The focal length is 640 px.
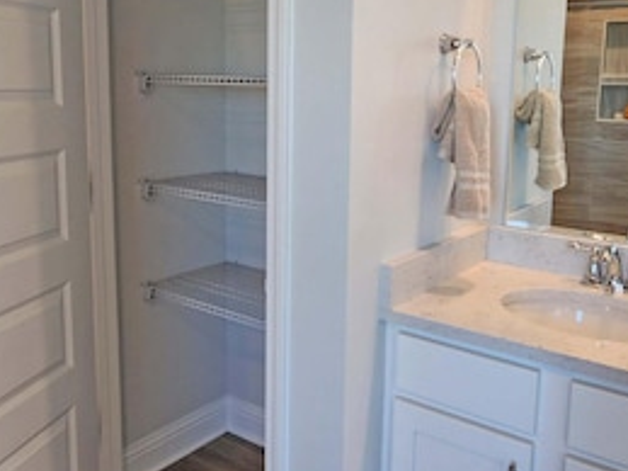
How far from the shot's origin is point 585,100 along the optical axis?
67.3 inches

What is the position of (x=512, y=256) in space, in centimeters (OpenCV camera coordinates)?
(57, 5, 185)

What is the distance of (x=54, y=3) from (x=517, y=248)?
4.58ft

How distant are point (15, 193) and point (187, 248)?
2.99ft

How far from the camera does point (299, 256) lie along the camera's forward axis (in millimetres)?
1426

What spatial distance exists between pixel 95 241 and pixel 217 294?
0.48 metres

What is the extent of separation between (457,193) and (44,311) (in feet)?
3.53

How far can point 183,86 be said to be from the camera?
222 centimetres

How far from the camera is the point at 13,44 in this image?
1447 mm

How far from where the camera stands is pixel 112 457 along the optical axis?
2.12 m

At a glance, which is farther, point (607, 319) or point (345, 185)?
point (607, 319)

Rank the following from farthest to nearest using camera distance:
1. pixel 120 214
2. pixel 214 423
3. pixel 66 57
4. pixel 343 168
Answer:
1. pixel 214 423
2. pixel 120 214
3. pixel 66 57
4. pixel 343 168

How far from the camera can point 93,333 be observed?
1900 mm

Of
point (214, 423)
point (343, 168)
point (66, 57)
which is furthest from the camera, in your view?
point (214, 423)

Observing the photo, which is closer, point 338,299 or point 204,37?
point 338,299

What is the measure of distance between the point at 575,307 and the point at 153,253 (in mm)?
1367

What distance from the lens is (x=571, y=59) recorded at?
1.71m

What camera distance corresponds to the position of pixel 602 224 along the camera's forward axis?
1.73 meters

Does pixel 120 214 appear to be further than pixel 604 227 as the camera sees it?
Yes

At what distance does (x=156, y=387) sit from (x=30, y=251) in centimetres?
94

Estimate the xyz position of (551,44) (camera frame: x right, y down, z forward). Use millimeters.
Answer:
(651, -525, 1731)

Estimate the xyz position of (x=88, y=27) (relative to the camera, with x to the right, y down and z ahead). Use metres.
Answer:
(-0.62, -0.57, 1.73)

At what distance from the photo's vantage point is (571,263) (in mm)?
1753
